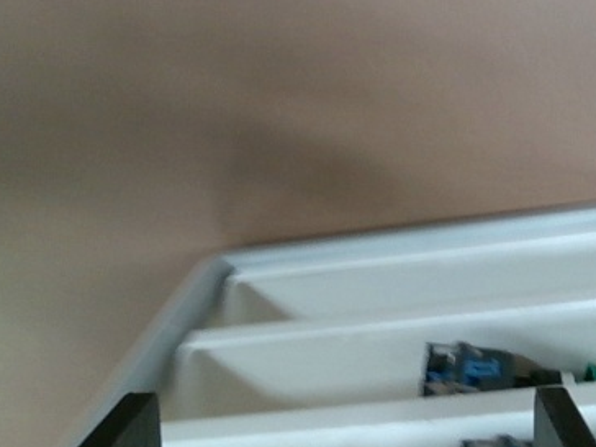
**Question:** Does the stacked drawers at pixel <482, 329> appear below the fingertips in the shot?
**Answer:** No.

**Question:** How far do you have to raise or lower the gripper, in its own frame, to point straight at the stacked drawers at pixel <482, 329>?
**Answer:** 2.1 centimeters down.

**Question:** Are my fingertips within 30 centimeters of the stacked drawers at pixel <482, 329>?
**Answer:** Yes.

